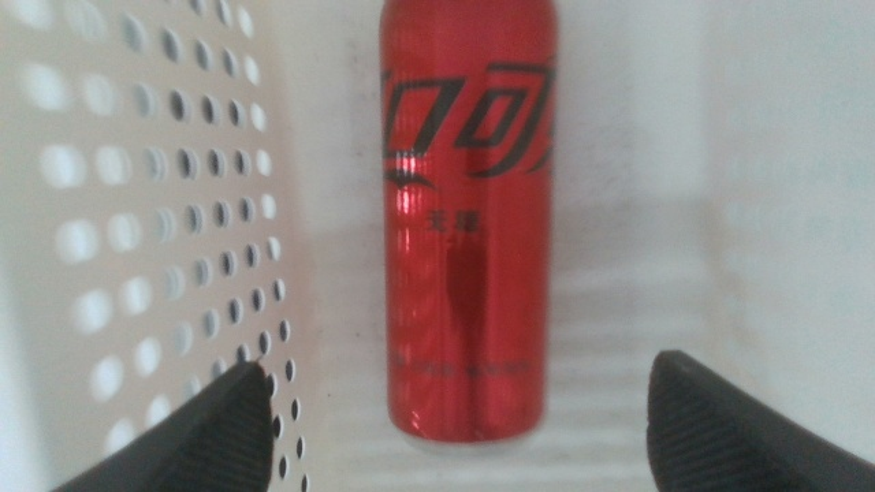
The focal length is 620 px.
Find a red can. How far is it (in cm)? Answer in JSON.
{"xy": [469, 48], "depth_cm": 16.9}
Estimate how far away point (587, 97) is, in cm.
22.7
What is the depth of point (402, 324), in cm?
19.1
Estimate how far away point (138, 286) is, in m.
0.160
